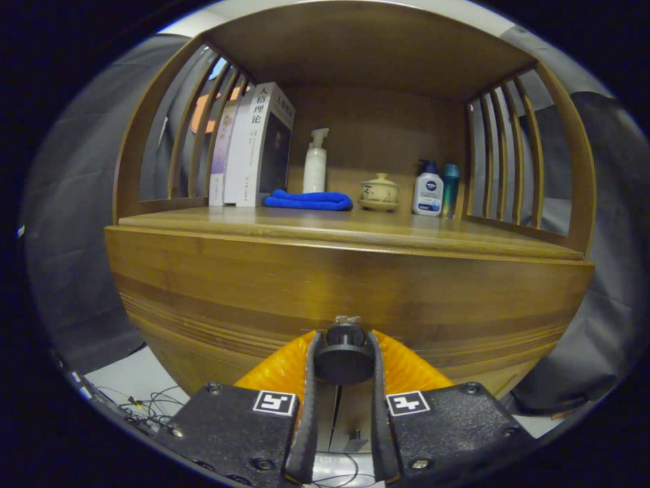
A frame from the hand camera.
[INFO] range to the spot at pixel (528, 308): 12 centimeters
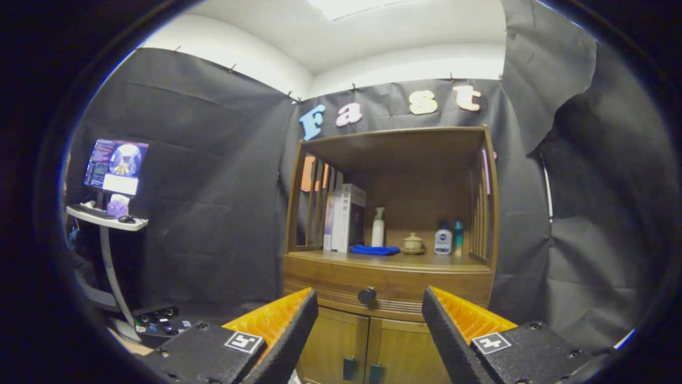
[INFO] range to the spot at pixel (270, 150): 145 centimeters
